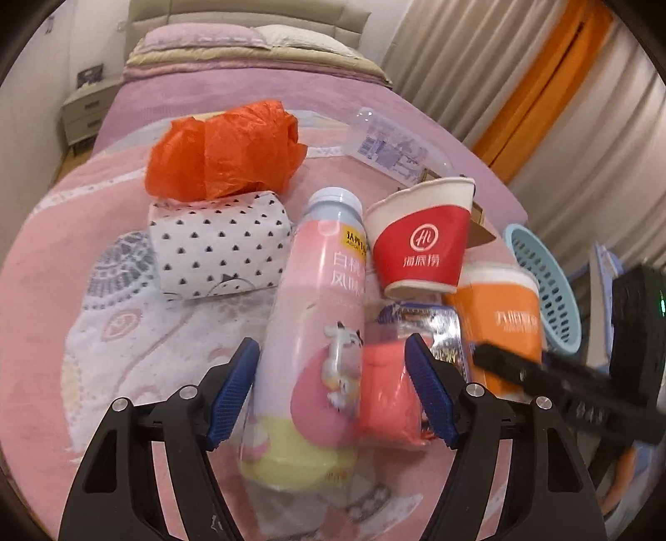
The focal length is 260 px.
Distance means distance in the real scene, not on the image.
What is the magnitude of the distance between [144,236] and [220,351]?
95mm

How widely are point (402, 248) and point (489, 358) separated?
0.296 ft

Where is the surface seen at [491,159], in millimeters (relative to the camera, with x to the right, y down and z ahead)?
(1174, -875, 1511)

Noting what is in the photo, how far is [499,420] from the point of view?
2.22 inches

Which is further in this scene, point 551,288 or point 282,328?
point 551,288

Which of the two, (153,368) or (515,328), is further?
(515,328)

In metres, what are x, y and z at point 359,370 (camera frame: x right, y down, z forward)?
(0.010, 0.038, 0.100)

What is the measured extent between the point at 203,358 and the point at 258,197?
97 millimetres

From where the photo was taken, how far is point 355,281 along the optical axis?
121 mm

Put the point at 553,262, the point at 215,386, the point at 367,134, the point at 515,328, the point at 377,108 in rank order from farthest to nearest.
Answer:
the point at 377,108
the point at 553,262
the point at 367,134
the point at 515,328
the point at 215,386

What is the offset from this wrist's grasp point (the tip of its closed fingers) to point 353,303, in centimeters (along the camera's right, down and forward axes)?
(0.9, -2.3, -1.7)

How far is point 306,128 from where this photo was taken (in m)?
0.264

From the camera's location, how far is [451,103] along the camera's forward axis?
155.0 centimetres

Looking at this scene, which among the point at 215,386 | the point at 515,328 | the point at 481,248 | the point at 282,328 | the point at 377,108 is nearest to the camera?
the point at 215,386

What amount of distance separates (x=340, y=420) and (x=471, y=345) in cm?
11.8

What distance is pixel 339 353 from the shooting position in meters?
0.097

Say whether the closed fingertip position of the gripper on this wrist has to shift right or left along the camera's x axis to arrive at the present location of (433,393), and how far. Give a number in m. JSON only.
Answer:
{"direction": "right", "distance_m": 0.036}

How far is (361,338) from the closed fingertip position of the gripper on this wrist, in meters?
0.025

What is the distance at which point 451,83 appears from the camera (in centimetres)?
147.3

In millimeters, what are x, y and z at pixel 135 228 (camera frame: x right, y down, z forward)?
(-136, -33, 135)

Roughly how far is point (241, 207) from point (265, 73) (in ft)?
4.187

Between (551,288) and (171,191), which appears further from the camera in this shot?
(551,288)

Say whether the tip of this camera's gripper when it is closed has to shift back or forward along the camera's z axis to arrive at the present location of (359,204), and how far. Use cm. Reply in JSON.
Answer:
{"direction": "forward", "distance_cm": 3.0}

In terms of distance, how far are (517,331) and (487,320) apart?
2.5 centimetres

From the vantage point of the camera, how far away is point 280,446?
7.4 centimetres

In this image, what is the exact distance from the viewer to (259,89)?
0.774 m

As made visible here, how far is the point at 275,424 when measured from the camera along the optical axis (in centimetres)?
7.9
